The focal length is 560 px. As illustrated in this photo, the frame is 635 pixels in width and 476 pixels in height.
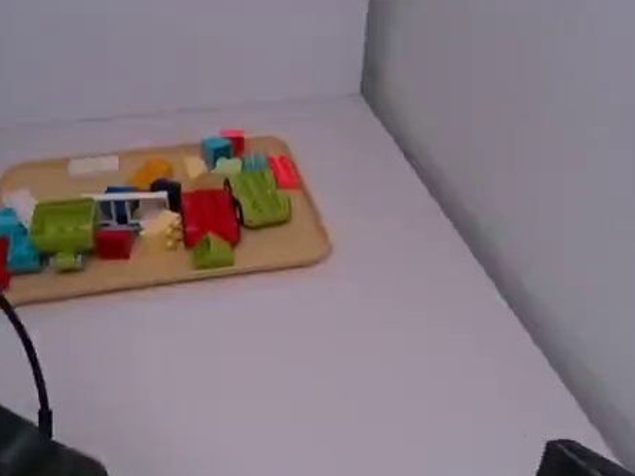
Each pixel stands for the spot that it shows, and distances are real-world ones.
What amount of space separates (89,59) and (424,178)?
1.660ft

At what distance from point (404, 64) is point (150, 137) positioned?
377 millimetres

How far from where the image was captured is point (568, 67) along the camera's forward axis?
0.501 meters

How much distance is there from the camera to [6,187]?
68.1cm

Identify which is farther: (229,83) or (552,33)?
(229,83)

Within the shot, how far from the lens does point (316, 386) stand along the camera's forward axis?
0.482m

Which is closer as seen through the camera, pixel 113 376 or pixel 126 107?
pixel 113 376

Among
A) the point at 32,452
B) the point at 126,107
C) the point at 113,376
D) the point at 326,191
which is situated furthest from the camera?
the point at 126,107

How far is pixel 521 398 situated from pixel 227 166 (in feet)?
1.416

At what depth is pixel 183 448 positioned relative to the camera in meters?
0.426

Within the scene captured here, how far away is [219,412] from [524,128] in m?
0.394

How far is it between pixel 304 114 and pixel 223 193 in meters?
0.285

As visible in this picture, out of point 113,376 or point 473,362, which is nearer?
point 113,376

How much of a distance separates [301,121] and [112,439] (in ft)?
1.859

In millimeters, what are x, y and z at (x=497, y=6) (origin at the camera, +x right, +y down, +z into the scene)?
(179, -232, 590)

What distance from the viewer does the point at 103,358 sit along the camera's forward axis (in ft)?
1.605

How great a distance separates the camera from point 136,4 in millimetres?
768

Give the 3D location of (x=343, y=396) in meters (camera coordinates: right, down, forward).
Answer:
(0.022, 0.136, 0.476)

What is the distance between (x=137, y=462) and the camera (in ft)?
1.357

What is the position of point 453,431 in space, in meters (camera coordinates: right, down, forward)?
(0.110, 0.158, 0.458)

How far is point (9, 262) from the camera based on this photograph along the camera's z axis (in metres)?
0.550

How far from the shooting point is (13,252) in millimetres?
556

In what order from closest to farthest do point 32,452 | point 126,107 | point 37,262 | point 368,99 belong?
point 32,452
point 37,262
point 126,107
point 368,99
